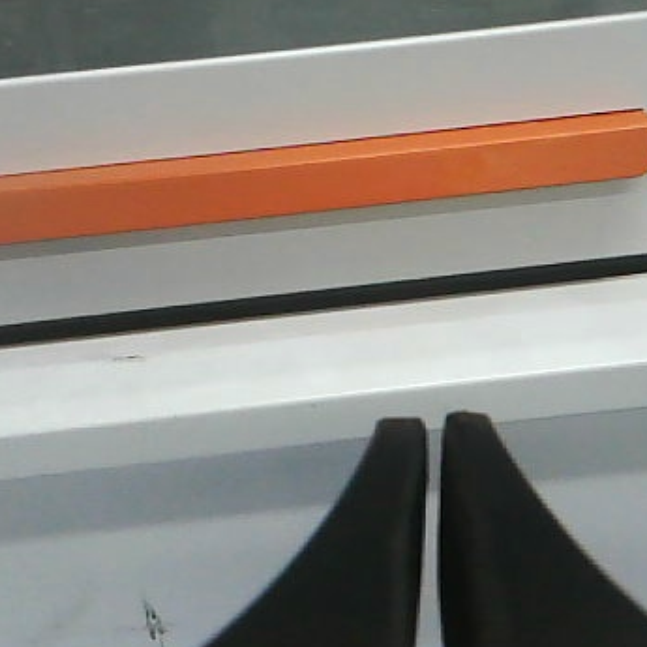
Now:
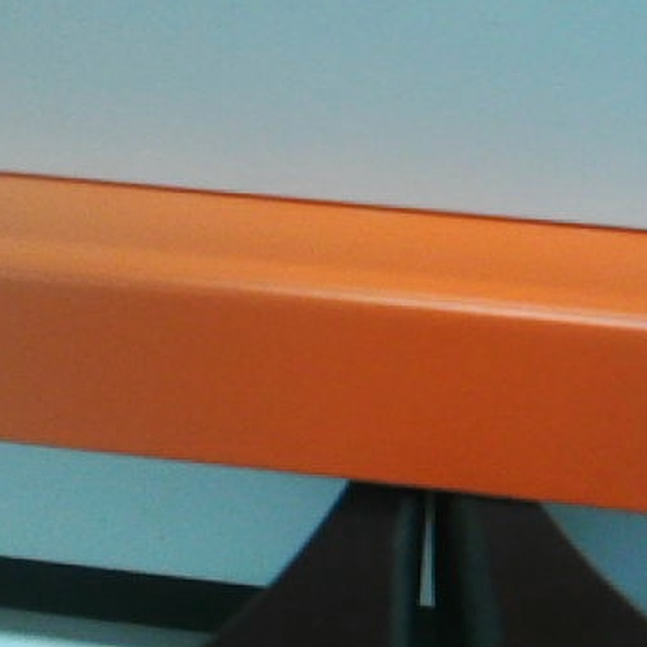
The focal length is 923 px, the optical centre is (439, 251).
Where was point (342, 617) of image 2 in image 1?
on the gripper
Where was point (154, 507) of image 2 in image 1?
[214, 257]
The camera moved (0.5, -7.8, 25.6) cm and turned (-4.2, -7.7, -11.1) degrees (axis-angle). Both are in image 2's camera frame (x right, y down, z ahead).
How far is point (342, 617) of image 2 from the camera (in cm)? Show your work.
Same point in image 1: it moves with the camera, so can't triangulate
Estimated depth ~ 7.3 cm
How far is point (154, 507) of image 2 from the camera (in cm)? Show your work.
Same point in image 1: (214, 257)
Lens distortion: small
Corrected for the turn = (214, 257) rotated by (4.2, 7.7, 11.1) degrees = (350, 159)
Disparity in y = 159 - 507 = -348 px
Pixels from centre = 159 - 251 = -92 px
Depth = (focal length * move down - pixels from centre * move ahead) / disparity = (923 * (-7.8) - (-92) * 25.6) / (-348) = (-7199.4 - (-2355.2)) / (-348) = -4844.2 / (-348) = 13.9 cm
